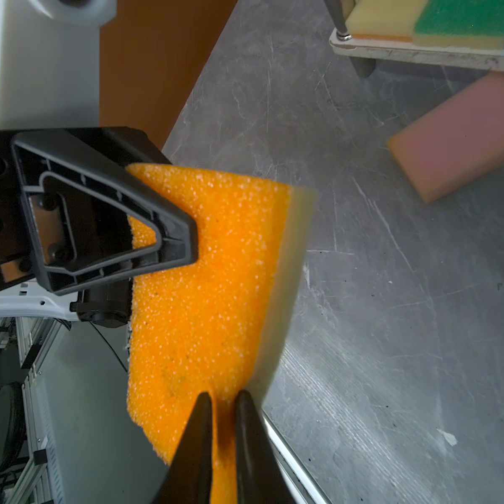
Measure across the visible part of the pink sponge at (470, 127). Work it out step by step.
Real span ≈ 7.5 cm
Edges: (451, 97), (496, 168)
Span in pixels = √((496 − 451)² + (168 − 97)²) = 84 px
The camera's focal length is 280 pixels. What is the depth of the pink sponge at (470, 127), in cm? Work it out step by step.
Distance = focal length × real span / span in pixels = 280 × 7.5 / 84 = 25.0 cm
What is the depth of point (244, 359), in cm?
8.6
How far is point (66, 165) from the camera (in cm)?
10.2
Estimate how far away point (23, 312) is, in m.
0.381
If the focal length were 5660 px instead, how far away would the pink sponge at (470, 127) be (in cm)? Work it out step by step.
Distance = focal length × real span / span in pixels = 5660 × 7.5 / 84 = 505.4 cm
